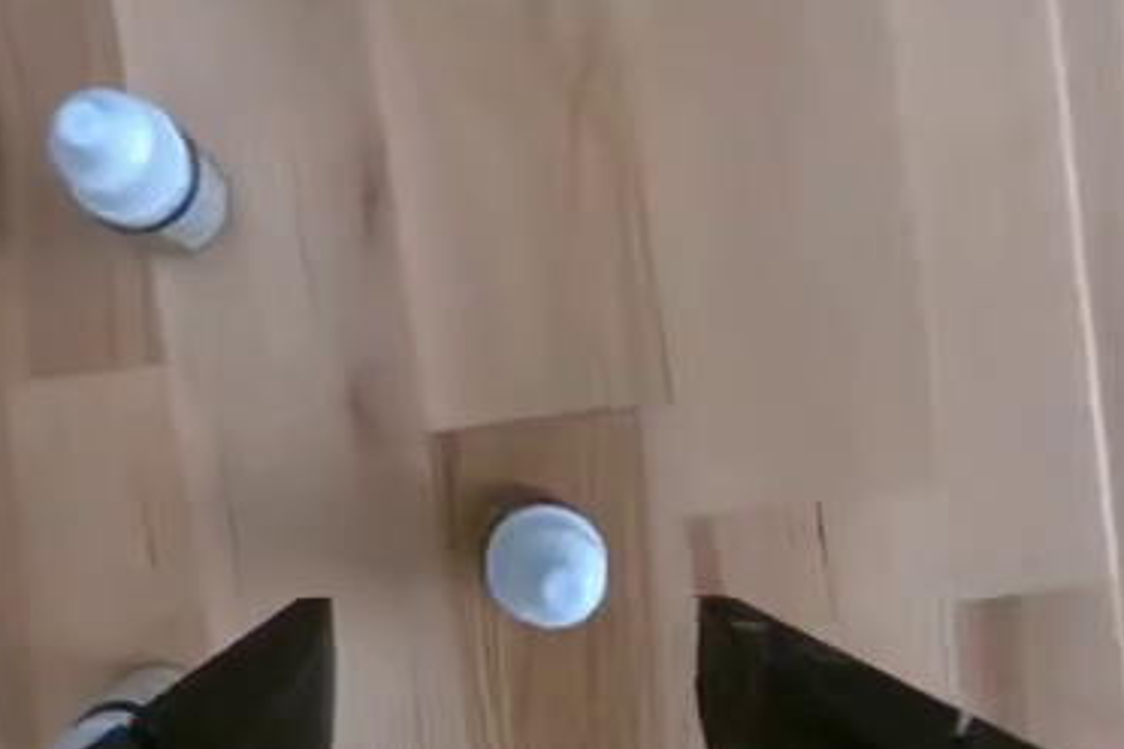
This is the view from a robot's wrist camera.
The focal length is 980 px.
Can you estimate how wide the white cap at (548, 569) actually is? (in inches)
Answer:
Roughly 0.7 in.
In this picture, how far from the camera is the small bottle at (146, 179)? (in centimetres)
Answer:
The small bottle at (146, 179) sits about 13.5 cm away.
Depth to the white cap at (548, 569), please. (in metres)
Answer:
Somewhere near 0.141 m.
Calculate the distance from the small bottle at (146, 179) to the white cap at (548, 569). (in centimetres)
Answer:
Around 7.9 cm, point to point.
